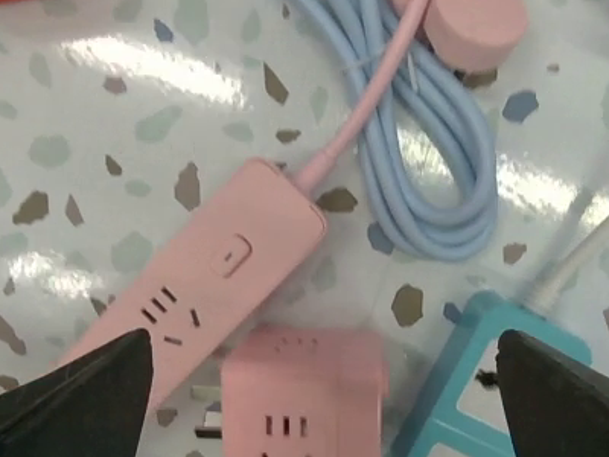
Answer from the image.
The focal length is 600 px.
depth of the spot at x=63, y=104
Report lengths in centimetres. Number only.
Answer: 27.6
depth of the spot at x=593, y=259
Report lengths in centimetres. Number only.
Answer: 25.7
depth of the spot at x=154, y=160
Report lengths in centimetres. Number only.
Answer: 27.3
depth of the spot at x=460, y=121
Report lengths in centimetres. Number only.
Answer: 24.1
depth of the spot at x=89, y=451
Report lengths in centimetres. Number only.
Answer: 11.0
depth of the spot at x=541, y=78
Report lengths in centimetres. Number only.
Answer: 25.6
